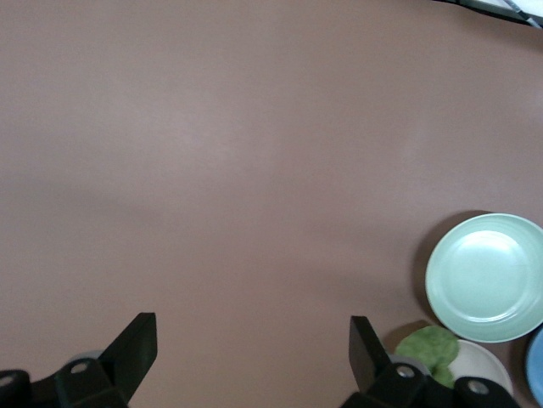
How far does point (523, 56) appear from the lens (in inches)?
19.16

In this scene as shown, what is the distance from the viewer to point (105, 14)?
0.506m

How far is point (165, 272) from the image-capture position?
0.534 m

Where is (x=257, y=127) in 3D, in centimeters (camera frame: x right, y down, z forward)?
(-2.6, -12.5, 51.0)

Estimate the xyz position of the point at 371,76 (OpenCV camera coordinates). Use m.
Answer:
(0.147, -0.198, 0.498)

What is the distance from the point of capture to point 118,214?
53.0cm

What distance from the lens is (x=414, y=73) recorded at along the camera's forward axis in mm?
495

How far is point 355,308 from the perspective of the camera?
525 mm

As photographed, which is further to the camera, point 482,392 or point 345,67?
point 345,67

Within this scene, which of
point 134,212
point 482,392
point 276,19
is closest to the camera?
point 482,392

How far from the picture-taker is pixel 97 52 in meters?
0.511

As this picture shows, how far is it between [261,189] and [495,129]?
36.9 cm

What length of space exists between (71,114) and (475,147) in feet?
2.081

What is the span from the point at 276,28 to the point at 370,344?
497 millimetres

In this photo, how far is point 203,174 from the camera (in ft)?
1.703

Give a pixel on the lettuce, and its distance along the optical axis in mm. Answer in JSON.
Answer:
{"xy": [429, 345], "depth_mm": 486}

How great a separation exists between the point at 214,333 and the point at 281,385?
14.0 centimetres

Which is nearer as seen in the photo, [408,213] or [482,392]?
[482,392]
